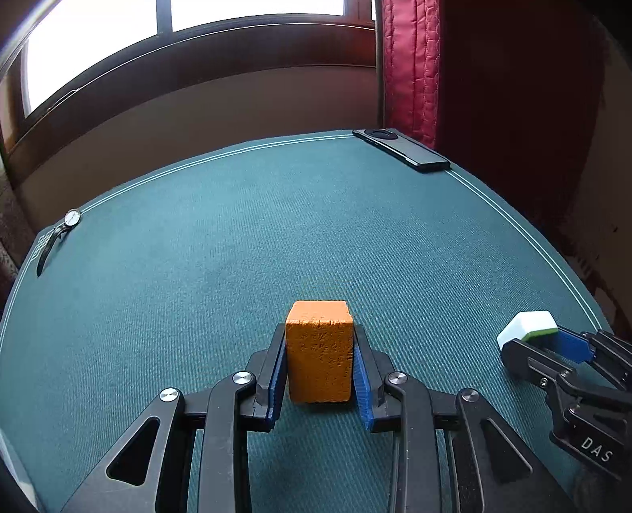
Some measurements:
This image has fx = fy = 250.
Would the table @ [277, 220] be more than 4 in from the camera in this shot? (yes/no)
Yes.

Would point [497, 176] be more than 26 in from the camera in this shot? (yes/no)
No.

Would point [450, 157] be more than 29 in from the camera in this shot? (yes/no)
No.

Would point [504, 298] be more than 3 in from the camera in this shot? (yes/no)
Yes.

